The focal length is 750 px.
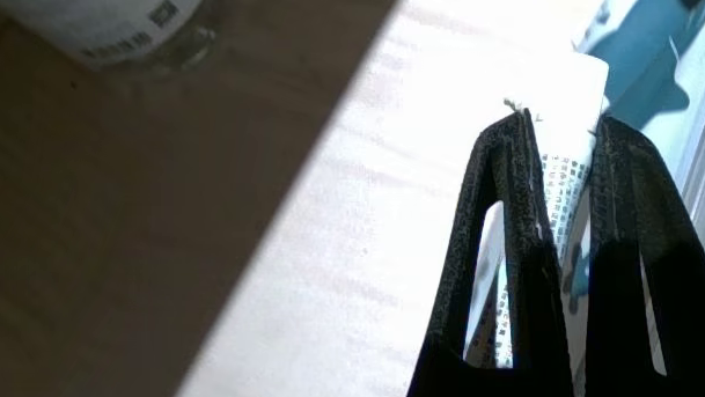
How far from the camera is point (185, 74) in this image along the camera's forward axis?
0.994 feet

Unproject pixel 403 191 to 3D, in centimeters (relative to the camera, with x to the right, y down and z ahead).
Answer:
(1.8, -0.2, 26.2)

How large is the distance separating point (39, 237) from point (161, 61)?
7.9cm

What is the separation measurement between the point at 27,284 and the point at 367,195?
0.129 meters

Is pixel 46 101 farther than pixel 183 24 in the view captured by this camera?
Yes

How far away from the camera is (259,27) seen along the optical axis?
29.9cm

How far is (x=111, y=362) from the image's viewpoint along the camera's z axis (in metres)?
0.279

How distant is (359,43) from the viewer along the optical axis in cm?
28.3

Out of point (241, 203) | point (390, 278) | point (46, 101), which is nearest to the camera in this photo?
point (390, 278)

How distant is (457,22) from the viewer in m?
0.273

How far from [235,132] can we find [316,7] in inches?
2.23

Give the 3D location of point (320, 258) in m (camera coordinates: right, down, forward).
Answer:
(-0.010, 0.020, 0.265)

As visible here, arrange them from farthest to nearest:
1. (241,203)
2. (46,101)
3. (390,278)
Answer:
1. (46,101)
2. (241,203)
3. (390,278)

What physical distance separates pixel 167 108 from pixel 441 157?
110 millimetres

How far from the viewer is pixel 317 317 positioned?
25.9cm

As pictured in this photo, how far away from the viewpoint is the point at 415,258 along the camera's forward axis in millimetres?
254

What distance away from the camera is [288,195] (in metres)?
0.275

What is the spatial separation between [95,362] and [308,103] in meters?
0.115

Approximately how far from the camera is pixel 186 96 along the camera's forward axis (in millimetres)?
300

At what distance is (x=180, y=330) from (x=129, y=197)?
5.5 cm

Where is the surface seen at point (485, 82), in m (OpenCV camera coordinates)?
(0.048, -0.041, 0.263)

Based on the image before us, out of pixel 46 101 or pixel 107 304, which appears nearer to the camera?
pixel 107 304
